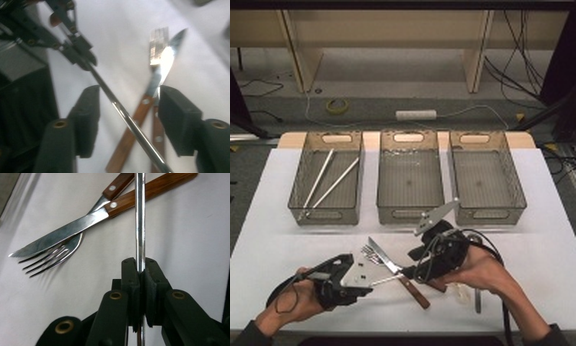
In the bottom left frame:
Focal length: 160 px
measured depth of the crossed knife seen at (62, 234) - 0.159 metres
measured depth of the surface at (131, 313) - 0.077 metres
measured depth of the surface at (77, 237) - 0.160 metres
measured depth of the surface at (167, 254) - 0.140 metres
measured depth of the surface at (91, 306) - 0.143 metres
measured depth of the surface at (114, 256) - 0.150 metres
